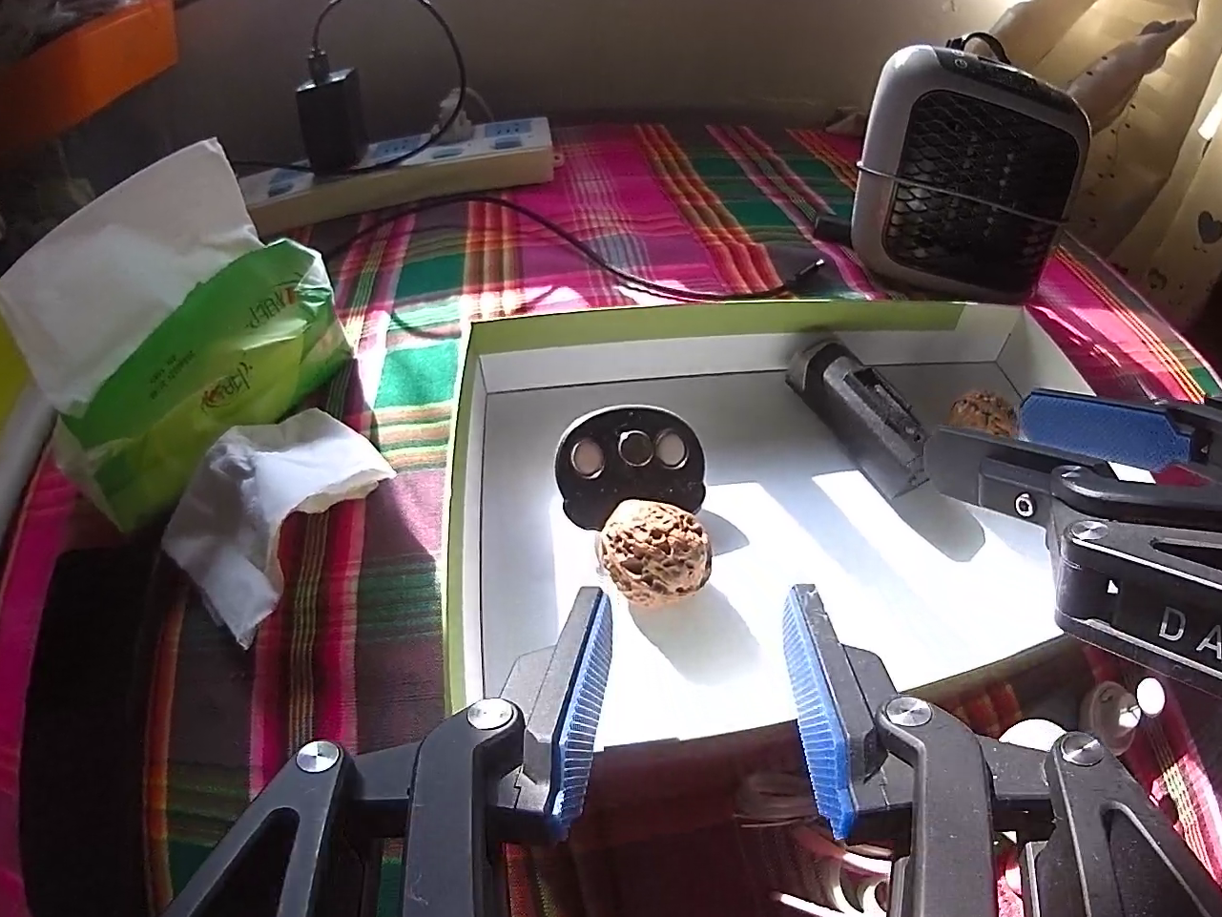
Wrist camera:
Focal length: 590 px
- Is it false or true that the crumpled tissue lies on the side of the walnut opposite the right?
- true
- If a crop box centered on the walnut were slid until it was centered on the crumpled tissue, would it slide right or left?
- left
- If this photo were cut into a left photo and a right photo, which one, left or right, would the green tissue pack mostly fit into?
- left
